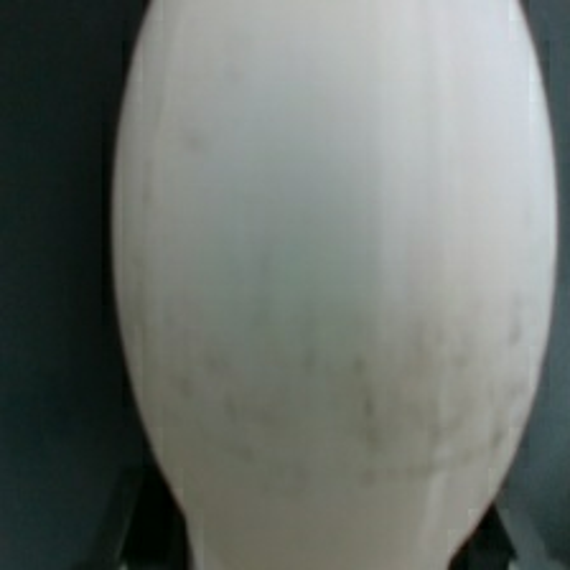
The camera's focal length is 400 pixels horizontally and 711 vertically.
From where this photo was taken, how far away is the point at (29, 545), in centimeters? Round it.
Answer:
9
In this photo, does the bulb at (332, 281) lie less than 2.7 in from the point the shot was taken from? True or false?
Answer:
True
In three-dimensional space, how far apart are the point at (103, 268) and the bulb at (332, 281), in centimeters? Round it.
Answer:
6
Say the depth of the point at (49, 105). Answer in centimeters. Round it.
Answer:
8
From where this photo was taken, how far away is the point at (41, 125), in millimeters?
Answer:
81
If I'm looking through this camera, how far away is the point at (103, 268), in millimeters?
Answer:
86
